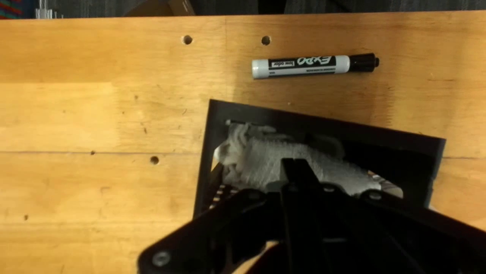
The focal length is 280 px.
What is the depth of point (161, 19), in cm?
28.4
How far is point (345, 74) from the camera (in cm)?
27.6
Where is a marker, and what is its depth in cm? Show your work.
Location: (340, 64)
Edge pixels: (252, 69), (379, 62)
Size in the image = sqrt((379 - 252)**2 + (69 - 62)**2) = 127 px
Real size ~ 11.9 cm
Distance from the camera = focal length * real size / size in the image = 280 * 11.9 / 127 = 26.2 cm
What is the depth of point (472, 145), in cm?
27.6
